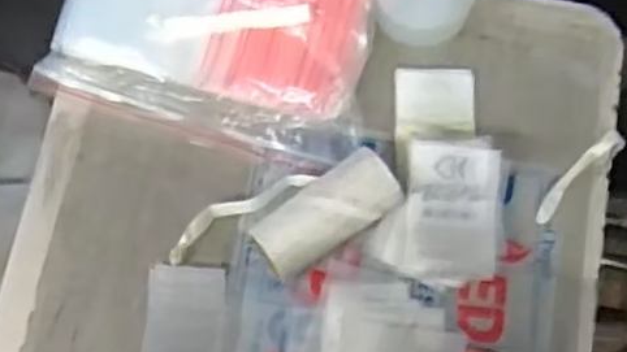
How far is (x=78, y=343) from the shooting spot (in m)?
0.551

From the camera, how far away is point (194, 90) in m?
0.571

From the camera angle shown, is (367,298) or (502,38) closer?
(367,298)

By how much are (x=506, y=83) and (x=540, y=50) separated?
3.9cm

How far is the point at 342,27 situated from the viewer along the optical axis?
0.567m

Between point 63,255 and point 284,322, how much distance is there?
16.3 centimetres

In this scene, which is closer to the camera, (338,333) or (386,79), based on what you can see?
(338,333)

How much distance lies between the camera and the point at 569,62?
600 millimetres

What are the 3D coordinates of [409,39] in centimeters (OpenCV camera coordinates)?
(6.8, -9.7, 57.0)

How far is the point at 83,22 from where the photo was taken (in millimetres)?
584

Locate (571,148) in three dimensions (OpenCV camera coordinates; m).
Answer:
(0.188, -0.020, 0.580)

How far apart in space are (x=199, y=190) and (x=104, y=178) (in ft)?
0.224

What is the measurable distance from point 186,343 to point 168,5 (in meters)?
0.236

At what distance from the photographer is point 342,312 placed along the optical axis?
538mm

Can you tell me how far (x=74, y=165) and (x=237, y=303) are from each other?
0.156 metres

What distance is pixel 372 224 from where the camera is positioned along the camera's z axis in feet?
1.816

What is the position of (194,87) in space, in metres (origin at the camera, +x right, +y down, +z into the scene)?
(-0.084, -0.062, 0.570)

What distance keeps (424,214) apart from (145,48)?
8.97 inches

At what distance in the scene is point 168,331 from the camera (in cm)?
54.4

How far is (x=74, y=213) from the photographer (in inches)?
22.51
